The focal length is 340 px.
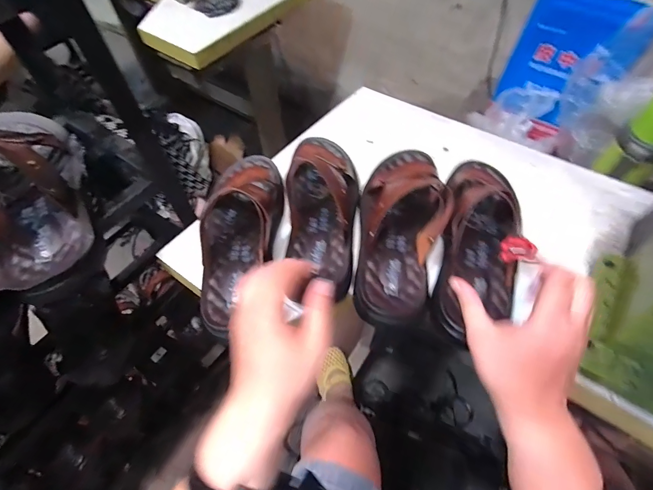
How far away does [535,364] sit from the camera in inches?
10.52

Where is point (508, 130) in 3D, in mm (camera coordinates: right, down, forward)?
(408, -255, 764)

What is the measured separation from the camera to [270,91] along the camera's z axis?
53.01 inches

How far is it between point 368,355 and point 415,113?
27.65 inches

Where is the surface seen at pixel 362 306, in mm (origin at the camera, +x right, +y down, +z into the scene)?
(42, 73, 402)

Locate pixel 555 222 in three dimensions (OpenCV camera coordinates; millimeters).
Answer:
(346, -33, 516)

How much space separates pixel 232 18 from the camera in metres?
0.82

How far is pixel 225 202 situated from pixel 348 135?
0.27 m

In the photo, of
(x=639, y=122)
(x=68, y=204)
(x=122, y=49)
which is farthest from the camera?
(x=122, y=49)

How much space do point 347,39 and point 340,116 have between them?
31.82 inches

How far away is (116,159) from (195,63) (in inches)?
16.17

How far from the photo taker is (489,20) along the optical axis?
992 mm

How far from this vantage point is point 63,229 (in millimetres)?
376

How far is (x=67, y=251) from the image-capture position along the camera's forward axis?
363 millimetres

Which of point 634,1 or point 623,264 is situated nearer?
point 623,264

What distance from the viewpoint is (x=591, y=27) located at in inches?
26.44

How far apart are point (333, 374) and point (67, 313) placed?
2.177 ft

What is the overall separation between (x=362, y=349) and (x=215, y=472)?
833mm

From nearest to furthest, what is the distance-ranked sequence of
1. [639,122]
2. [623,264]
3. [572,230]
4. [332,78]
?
[623,264]
[572,230]
[639,122]
[332,78]

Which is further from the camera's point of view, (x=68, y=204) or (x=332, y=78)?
(x=332, y=78)

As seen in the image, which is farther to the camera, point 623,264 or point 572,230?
point 572,230

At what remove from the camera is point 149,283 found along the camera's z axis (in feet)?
2.64

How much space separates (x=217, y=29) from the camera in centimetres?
80.1
